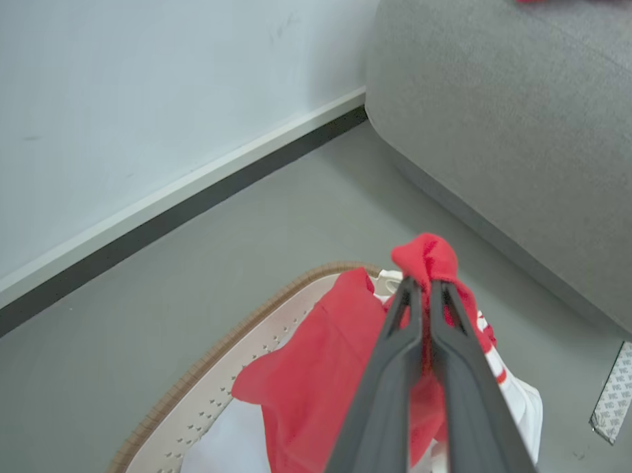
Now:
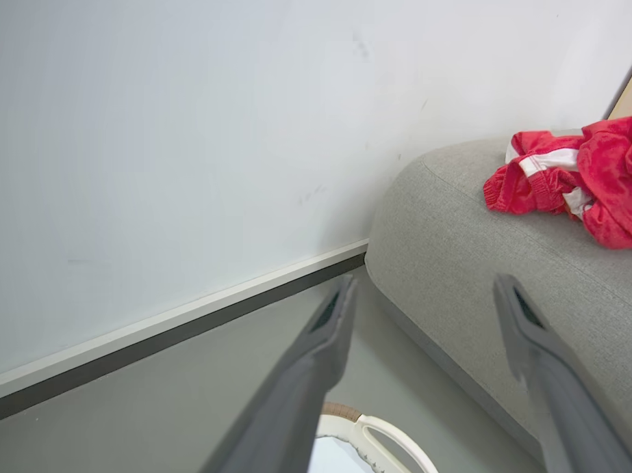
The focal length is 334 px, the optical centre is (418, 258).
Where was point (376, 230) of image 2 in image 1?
[373, 64]
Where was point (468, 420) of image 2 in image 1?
[493, 271]
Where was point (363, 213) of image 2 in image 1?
[355, 50]
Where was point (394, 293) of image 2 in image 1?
[403, 143]
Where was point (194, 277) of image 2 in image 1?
[175, 147]
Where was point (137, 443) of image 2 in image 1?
[171, 320]
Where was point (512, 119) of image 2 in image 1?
out of view
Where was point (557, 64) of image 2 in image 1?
out of view
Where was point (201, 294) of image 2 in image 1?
[190, 168]
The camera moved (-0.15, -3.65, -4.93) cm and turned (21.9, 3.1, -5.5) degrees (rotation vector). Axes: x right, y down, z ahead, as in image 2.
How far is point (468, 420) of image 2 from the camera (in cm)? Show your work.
Same point in image 1: (493, 271)
Lens distortion: small
With the camera's turn undone = (493, 271) rotated by (-21.9, -3.1, 5.5) degrees = (472, 414)
Shift in y = 414 − 420 = -6 px, too small to triangulate
Depth ≈ 55.0 cm
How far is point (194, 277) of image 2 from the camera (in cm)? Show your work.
Same point in image 1: (175, 147)
Lens distortion: too large to triangulate
Depth ≈ 47.7 cm
